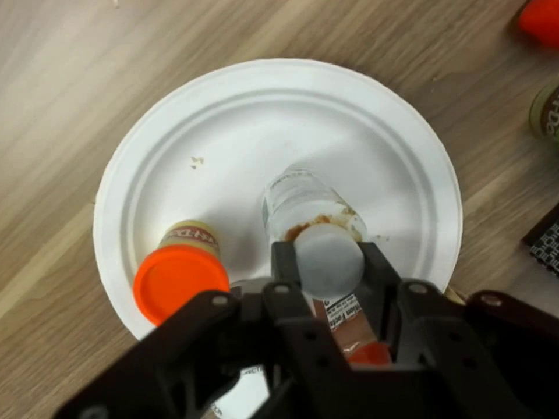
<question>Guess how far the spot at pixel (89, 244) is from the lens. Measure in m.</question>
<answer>0.268</answer>
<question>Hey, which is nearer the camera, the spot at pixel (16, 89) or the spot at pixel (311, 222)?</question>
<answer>spot at pixel (311, 222)</answer>
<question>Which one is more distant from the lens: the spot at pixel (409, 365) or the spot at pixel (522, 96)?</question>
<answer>spot at pixel (522, 96)</answer>
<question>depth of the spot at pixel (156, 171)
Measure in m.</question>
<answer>0.244</answer>
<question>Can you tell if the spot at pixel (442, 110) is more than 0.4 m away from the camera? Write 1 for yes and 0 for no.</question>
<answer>0</answer>
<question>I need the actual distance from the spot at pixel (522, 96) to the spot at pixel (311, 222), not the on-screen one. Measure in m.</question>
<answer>0.166</answer>
